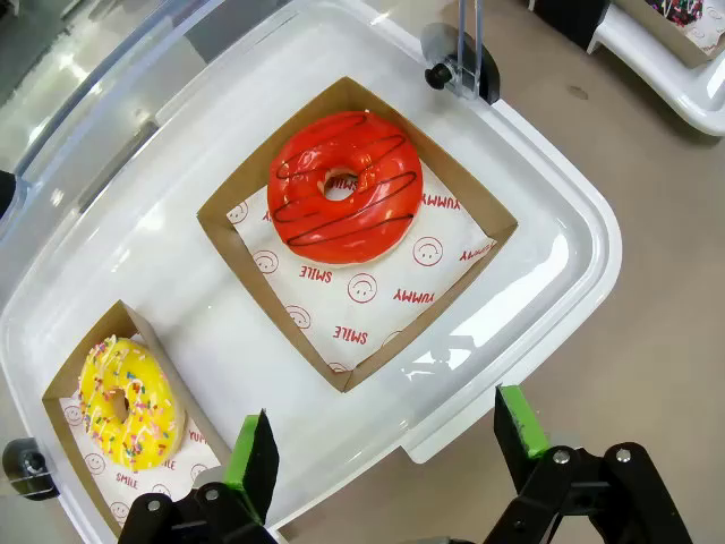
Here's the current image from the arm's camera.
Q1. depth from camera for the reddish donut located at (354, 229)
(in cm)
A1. 21.8 cm

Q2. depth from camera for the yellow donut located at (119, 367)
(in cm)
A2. 23.3 cm

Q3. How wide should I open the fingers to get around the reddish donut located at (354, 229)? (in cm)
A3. 8.9 cm

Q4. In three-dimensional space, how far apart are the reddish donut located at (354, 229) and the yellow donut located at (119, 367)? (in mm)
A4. 178 mm

